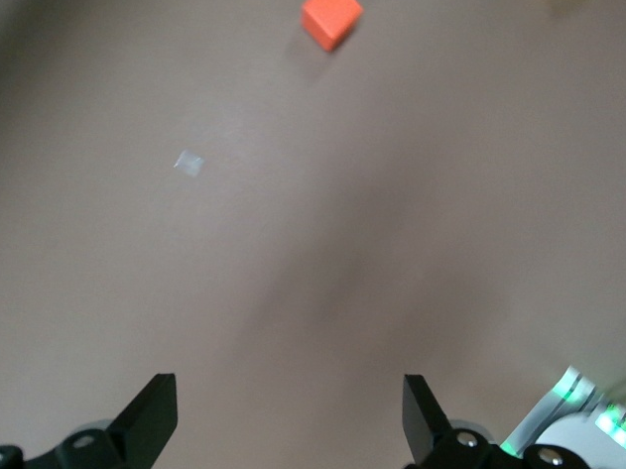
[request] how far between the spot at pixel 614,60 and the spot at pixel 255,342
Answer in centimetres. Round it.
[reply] approximately 63 centimetres
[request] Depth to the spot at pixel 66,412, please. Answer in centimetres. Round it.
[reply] approximately 52 centimetres
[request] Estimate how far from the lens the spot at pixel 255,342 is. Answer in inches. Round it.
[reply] approximately 21 inches
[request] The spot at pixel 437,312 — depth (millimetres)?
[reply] approximately 556 millimetres
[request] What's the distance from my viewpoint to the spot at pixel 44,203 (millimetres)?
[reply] approximately 474 millimetres
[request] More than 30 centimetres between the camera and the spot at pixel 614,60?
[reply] yes
